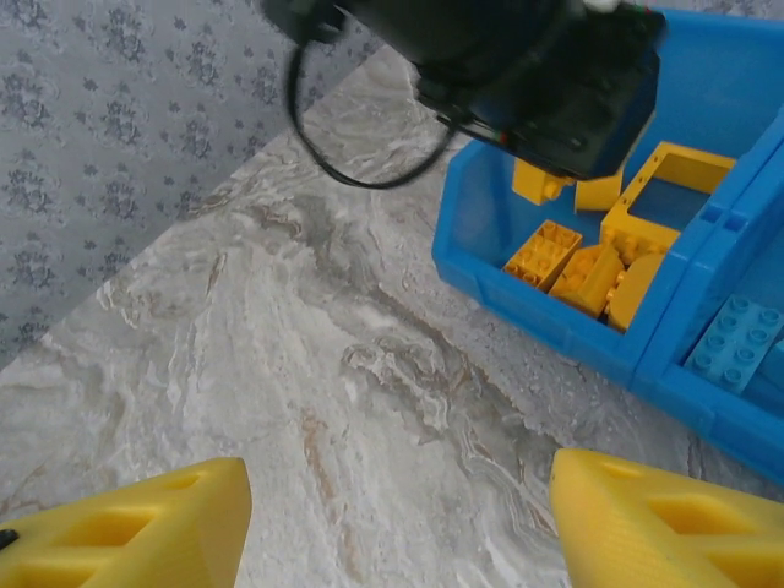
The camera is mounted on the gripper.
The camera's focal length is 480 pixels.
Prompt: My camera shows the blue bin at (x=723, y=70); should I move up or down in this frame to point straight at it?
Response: up

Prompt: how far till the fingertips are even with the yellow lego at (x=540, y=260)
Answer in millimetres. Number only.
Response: 259

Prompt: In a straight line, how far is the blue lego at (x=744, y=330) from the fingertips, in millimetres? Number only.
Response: 285

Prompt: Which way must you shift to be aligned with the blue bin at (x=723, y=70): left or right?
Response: right

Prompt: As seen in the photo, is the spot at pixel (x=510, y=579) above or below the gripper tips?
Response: below

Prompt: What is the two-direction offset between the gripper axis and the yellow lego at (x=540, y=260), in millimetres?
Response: 108 right, then 55 down

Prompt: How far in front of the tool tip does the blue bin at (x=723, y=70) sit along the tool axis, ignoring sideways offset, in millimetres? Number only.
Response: 297

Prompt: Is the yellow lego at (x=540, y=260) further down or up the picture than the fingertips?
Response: up

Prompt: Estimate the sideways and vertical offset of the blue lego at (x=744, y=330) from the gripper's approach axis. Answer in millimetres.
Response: 211 right, then 69 down

